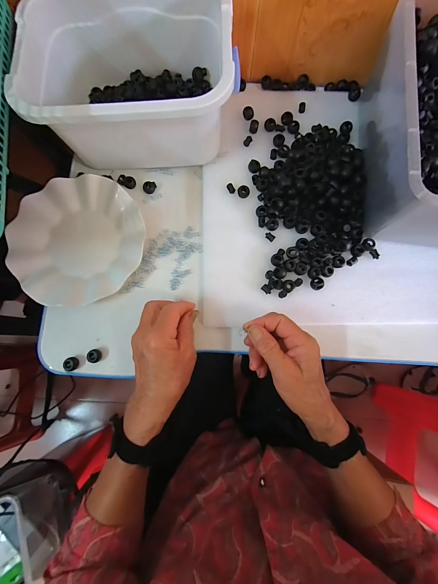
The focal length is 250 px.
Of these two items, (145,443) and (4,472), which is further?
(4,472)

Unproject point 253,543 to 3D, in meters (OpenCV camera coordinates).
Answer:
(0.038, 0.275, 0.278)

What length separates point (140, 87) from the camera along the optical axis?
1.249ft

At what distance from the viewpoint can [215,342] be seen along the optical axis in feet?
1.141

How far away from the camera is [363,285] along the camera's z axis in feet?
1.163

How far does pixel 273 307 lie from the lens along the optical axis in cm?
34.8

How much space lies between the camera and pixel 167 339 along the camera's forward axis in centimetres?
27.1

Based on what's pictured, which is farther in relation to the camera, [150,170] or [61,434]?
[61,434]

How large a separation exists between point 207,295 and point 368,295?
226mm

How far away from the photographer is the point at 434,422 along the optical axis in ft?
2.338

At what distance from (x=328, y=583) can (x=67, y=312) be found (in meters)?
0.395

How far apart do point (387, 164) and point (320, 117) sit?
16.9cm

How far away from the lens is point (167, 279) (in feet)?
1.185

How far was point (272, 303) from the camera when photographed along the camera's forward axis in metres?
0.348

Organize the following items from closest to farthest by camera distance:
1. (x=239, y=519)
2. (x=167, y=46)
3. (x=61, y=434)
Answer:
(x=239, y=519) < (x=167, y=46) < (x=61, y=434)

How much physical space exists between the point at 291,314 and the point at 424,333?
0.611 feet

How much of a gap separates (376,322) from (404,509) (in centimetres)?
21.5

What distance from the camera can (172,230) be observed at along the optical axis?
1.225 ft

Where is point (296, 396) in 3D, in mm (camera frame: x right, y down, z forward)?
(81, 109, 265)

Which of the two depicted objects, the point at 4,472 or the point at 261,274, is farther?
the point at 4,472

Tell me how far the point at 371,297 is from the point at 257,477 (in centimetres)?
28.7

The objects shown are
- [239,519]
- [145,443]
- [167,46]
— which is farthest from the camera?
[167,46]

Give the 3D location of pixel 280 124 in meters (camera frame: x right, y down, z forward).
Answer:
(0.094, -0.259, 0.388)
